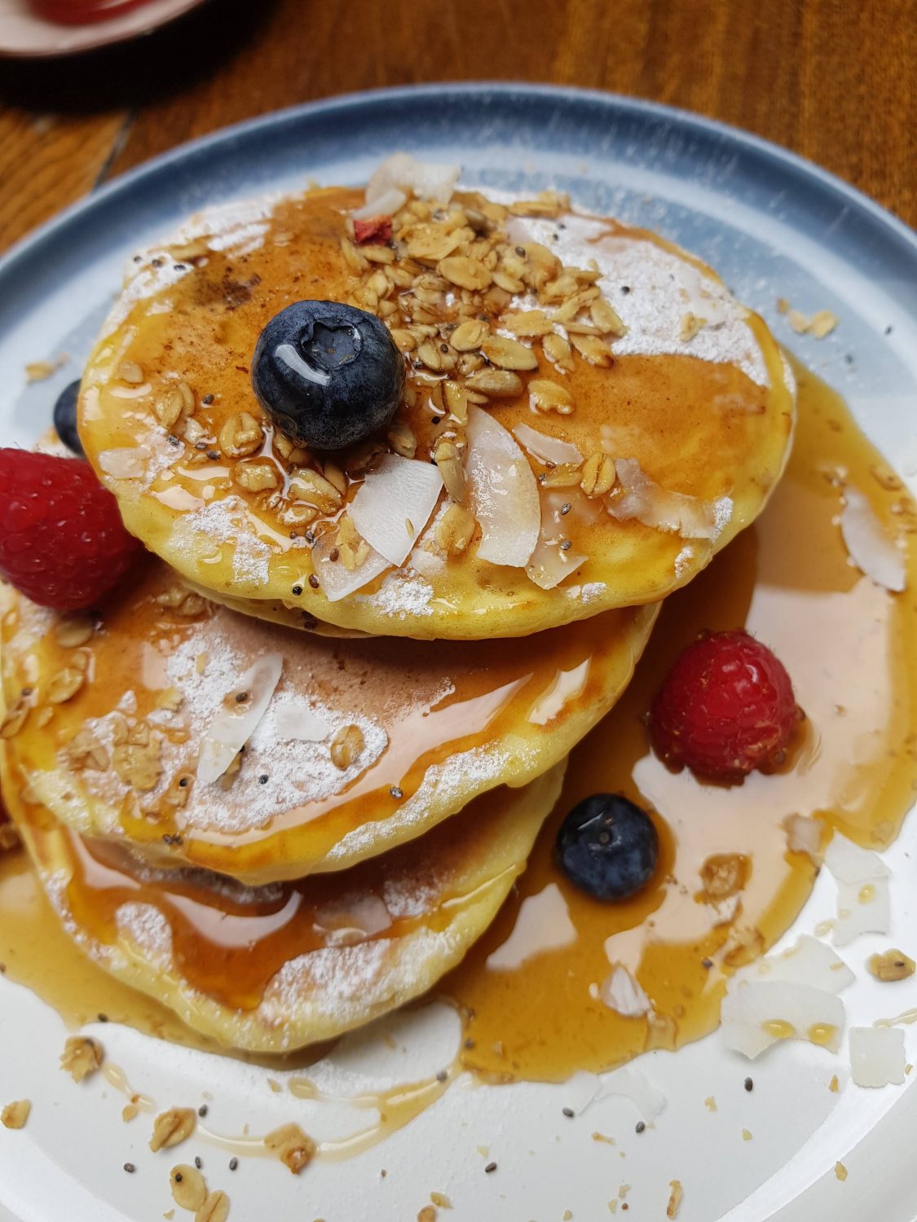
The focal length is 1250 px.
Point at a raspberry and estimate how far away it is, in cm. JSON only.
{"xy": [724, 708], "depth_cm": 18.2}
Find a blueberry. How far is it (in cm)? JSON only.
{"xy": [327, 374], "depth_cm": 14.8}
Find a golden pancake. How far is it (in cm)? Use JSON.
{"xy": [481, 440], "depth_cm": 16.1}
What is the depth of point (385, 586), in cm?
15.7
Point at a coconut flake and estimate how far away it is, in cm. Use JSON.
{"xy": [500, 491], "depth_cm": 15.9}
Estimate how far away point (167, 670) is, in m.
0.18
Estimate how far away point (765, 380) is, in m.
0.18
